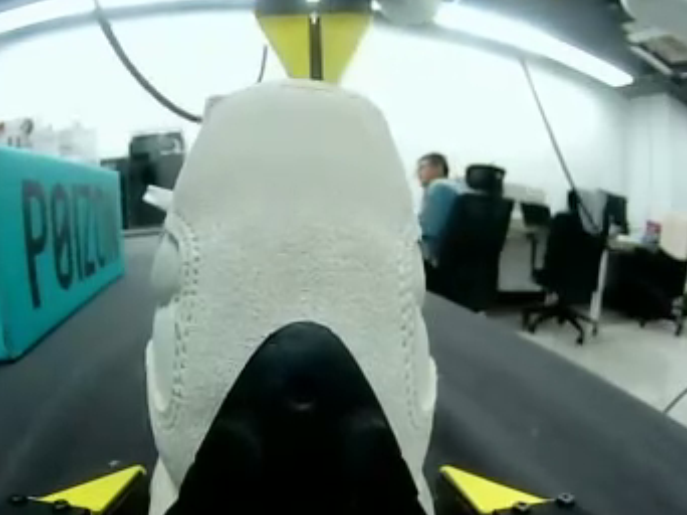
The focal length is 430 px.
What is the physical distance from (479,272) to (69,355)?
2201 millimetres

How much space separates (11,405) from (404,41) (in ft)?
12.279

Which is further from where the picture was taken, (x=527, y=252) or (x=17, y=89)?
(x=527, y=252)

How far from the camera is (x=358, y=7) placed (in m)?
0.146

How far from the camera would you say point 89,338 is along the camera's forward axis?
0.286 meters

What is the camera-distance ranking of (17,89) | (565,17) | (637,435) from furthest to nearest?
1. (565,17)
2. (17,89)
3. (637,435)

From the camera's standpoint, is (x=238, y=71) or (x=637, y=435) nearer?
(x=637, y=435)

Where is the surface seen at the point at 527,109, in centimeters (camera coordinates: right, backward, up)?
(177.7, -366.2, 146.6)

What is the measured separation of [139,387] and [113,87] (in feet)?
10.772

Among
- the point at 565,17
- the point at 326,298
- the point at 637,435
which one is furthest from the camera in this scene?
the point at 565,17

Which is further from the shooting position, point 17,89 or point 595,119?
point 595,119

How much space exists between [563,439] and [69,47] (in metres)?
3.733

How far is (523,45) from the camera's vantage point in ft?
11.126

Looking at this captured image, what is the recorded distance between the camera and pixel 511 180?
3.693 m

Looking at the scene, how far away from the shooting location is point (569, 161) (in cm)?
384.6

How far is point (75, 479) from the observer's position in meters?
0.120

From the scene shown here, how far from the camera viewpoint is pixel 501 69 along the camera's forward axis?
354.4cm

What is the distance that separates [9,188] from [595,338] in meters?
3.495

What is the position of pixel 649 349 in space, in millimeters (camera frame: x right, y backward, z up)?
(2461, -2676, -590)

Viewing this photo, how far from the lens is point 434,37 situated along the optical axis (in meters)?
3.349

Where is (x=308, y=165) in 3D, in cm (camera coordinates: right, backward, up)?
(-0.6, -7.4, 1.6)

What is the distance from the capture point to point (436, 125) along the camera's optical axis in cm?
344.8
